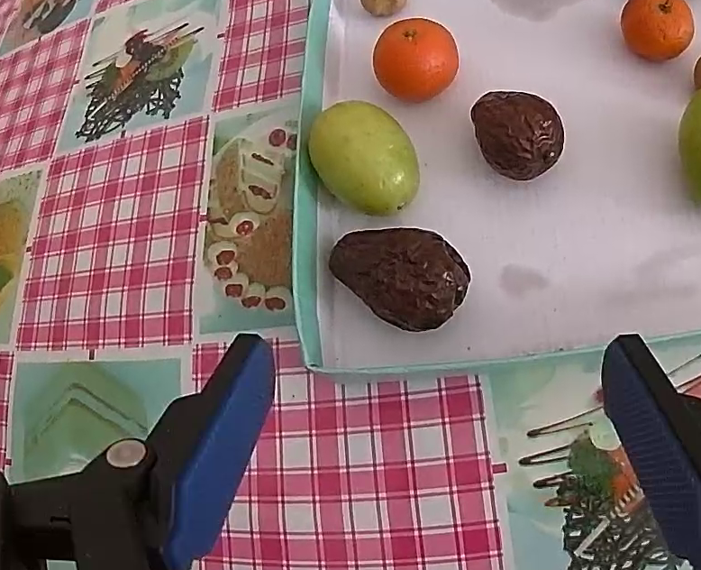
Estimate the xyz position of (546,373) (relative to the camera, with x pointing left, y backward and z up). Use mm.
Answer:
(-73, -200, -35)

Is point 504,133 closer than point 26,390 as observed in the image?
Yes

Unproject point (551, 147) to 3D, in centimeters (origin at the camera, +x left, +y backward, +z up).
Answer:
(-7.8, -20.0, 5.3)

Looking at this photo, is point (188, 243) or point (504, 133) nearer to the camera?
point (504, 133)

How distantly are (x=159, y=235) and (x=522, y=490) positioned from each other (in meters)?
0.205

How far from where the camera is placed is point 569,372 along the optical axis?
19.7 centimetres

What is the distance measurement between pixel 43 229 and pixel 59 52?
158 millimetres

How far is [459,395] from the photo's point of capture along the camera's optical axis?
0.207m

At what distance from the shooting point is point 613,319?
0.645ft

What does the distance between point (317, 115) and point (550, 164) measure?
0.098 m

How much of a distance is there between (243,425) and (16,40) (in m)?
0.458

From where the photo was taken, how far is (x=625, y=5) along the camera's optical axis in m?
0.214

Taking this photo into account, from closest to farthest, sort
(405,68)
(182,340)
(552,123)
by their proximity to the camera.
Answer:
(552,123) < (405,68) < (182,340)

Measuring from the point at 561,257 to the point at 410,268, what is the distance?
0.065 metres

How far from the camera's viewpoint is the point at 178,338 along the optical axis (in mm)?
250

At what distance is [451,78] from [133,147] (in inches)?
7.29

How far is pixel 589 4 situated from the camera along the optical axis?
9.51 inches

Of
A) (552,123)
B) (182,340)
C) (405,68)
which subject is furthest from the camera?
(182,340)

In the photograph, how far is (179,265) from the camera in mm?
263

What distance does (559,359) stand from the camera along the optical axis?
20.0 centimetres

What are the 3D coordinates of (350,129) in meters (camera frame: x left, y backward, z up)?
(0.000, -0.212, 0.061)

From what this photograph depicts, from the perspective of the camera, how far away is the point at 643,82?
22.0cm

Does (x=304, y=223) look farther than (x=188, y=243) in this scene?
No
